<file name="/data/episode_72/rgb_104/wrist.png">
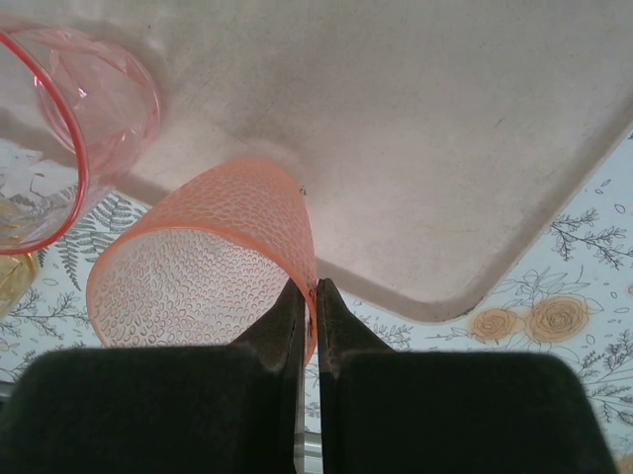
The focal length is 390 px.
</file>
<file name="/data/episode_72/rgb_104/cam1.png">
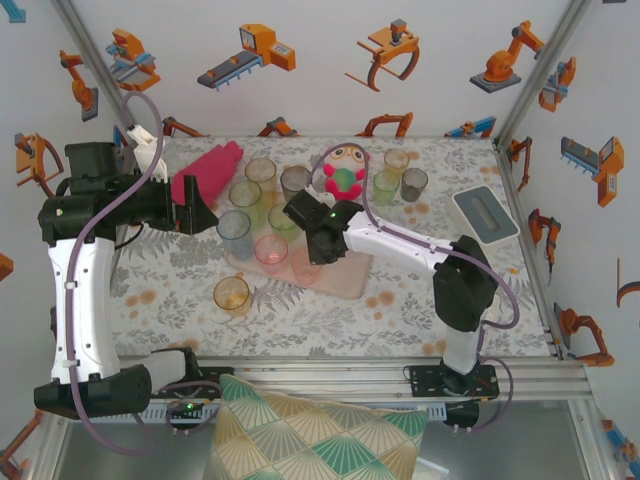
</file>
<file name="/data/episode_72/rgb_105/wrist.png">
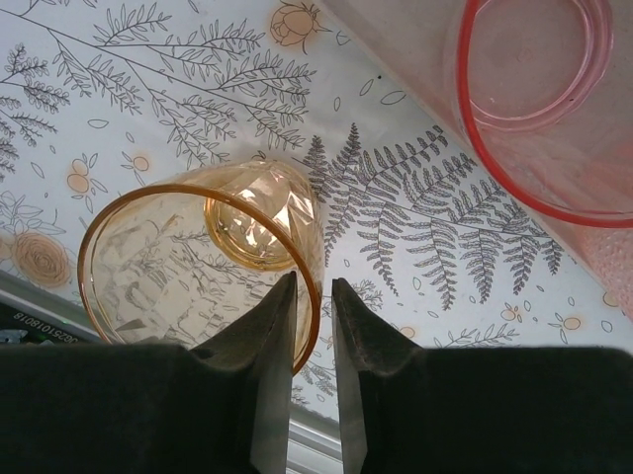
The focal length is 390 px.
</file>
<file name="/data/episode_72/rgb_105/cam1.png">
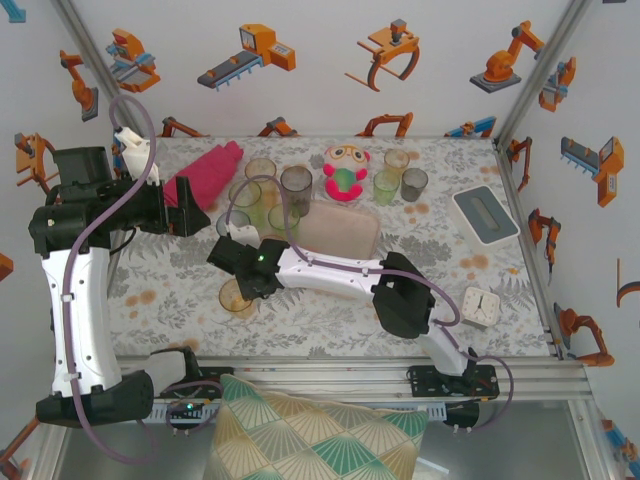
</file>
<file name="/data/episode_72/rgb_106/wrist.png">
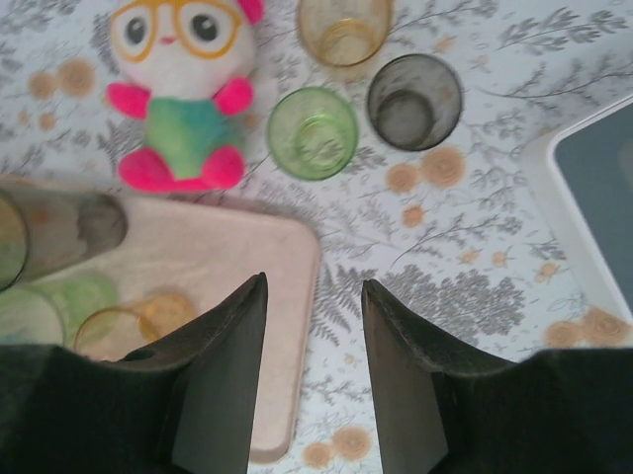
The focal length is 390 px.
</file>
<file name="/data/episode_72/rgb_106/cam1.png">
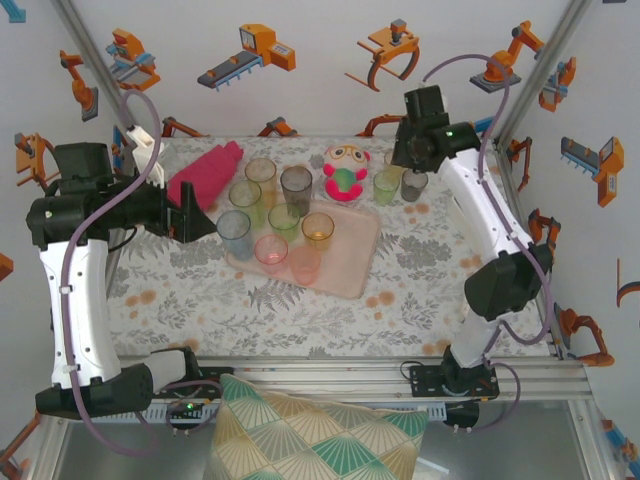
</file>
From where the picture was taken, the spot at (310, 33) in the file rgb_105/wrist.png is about 17.3 centimeters away.
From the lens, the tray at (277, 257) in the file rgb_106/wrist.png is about 39.8 centimeters away.
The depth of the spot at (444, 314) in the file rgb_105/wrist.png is 22.0 centimeters.
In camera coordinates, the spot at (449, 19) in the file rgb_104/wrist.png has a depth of 18.0 centimeters.
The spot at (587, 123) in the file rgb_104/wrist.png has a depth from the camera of 19.8 centimeters.
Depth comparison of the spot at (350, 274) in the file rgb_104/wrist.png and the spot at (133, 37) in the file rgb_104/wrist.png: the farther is the spot at (350, 274) in the file rgb_104/wrist.png.
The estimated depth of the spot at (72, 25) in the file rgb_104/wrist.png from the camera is 18.9 centimeters.
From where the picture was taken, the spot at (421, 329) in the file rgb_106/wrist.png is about 9.3 centimeters away.
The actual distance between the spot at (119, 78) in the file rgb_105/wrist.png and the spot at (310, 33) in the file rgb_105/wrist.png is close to 9.9 centimeters.
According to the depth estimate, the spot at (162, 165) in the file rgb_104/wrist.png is 21.9 centimeters from the camera.
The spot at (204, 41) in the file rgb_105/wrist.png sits 18.1 centimeters from the camera.
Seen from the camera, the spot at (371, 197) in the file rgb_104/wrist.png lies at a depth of 22.1 centimeters.
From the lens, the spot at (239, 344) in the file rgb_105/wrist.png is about 8.3 centimeters away.
